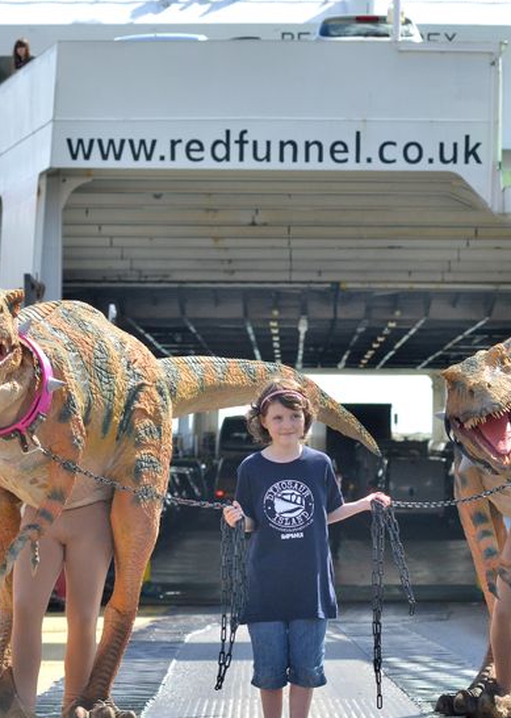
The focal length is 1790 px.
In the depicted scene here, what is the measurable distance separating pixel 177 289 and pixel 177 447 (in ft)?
93.1

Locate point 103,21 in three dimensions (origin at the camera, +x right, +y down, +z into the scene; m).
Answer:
(-2.47, -5.47, 28.91)

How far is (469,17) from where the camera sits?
2840cm

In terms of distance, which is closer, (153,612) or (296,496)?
(296,496)

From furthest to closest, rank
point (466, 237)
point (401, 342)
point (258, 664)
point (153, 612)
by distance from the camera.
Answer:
point (401, 342) → point (466, 237) → point (153, 612) → point (258, 664)

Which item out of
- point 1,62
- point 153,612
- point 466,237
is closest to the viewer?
point 153,612

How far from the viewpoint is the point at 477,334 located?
33998 mm

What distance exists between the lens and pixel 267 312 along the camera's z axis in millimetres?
28900

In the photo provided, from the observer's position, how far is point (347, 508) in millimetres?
7473

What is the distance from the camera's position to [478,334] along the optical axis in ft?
112

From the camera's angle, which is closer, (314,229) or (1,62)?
(314,229)

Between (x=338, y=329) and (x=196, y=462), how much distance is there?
23.5 feet

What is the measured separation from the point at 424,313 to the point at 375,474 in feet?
31.0

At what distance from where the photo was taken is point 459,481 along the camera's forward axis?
8770 mm

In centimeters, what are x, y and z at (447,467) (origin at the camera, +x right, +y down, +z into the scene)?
(376, 212, 3514)

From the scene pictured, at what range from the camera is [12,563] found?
804cm

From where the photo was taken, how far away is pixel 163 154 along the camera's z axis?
1995 cm

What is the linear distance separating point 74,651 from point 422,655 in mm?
4778

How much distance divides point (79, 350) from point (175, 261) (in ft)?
53.4

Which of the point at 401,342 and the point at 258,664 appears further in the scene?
the point at 401,342

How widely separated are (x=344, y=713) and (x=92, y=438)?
7.14 feet

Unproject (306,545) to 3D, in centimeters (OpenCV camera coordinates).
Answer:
(21, 75, 730)

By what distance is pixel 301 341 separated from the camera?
37033mm
